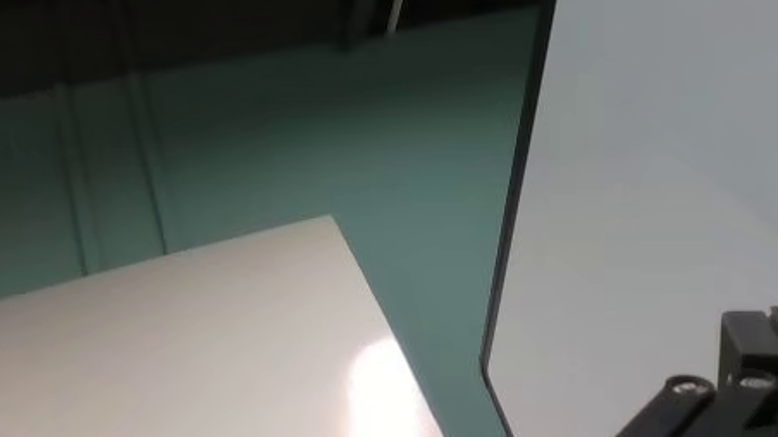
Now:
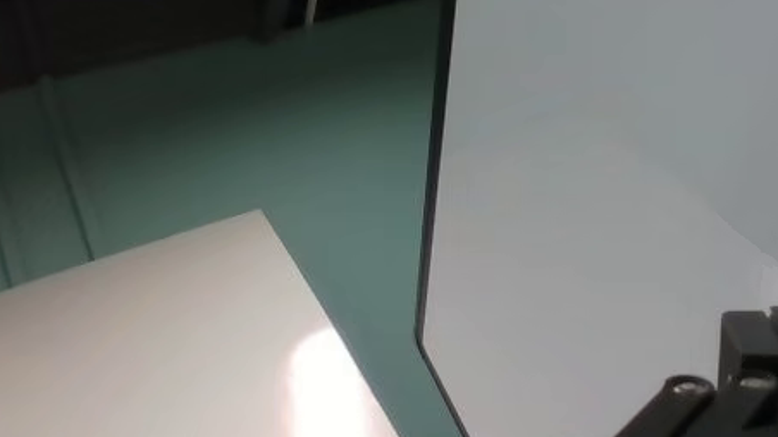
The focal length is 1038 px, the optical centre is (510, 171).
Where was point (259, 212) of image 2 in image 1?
[329, 218]
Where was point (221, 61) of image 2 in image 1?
[303, 65]
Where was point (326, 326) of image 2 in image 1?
[388, 338]
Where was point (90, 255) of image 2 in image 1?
[164, 249]
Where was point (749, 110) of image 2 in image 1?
out of view
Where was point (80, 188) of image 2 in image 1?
[159, 182]
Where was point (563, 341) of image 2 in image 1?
[633, 391]
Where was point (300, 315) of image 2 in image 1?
[363, 326]
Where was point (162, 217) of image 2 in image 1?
[236, 217]
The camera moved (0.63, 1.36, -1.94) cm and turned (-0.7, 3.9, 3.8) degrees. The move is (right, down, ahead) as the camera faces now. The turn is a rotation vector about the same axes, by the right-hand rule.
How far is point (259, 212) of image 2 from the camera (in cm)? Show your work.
Match in image 1: (329, 218)
Lens distortion: small
Corrected for the turn = (329, 218) rotated by (0.7, -3.9, -3.8) degrees = (259, 220)
Shift in y = 220 − 212 = 8 px, too small to triangulate
Depth ≈ 165.4 cm
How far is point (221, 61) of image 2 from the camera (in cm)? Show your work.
Match in image 1: (303, 65)
Lens distortion: small
Corrected for the turn = (303, 65) rotated by (0.7, -3.9, -3.8) degrees = (221, 67)
Shift in y = 67 − 61 = 6 px, too small to triangulate
Depth ≈ 197.7 cm
